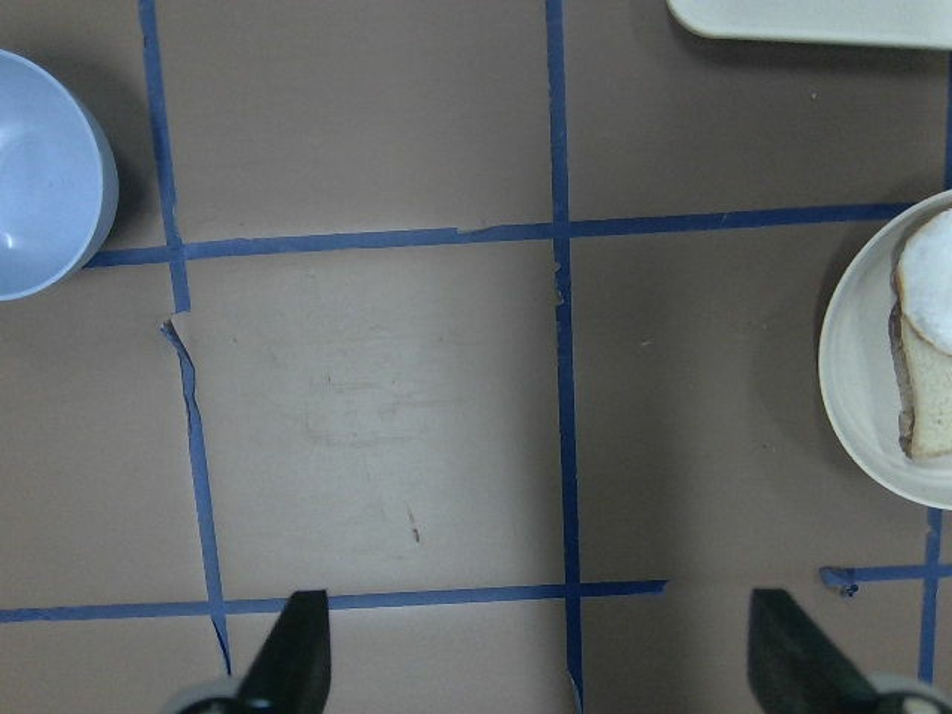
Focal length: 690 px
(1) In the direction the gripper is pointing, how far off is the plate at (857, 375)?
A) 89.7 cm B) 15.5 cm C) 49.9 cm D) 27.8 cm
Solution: D) 27.8 cm
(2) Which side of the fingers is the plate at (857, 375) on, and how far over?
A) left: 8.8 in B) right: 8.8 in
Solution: B) right: 8.8 in
